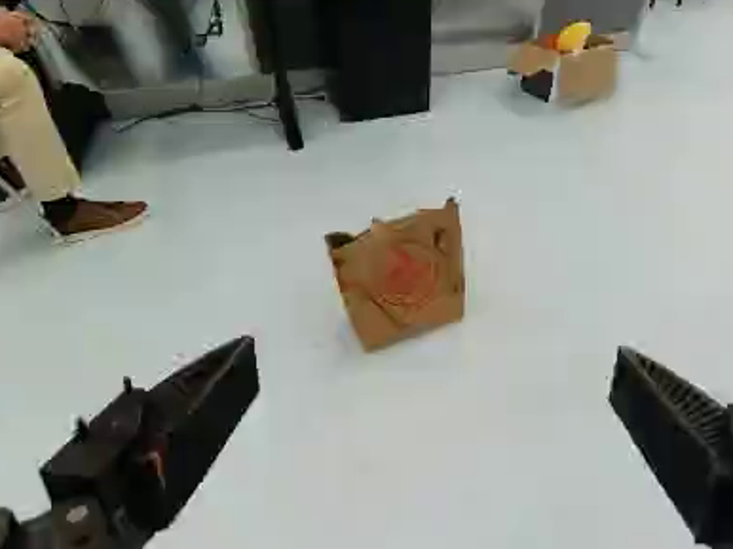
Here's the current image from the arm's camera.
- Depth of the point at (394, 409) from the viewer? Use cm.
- About 105.1 cm.
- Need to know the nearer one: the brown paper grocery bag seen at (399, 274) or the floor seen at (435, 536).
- The floor.
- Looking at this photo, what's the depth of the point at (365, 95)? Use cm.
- About 203.5 cm.
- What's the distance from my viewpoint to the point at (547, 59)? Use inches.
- About 78.5 in.
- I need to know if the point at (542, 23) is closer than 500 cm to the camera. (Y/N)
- Y.
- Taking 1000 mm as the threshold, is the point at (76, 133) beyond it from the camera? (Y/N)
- Y.
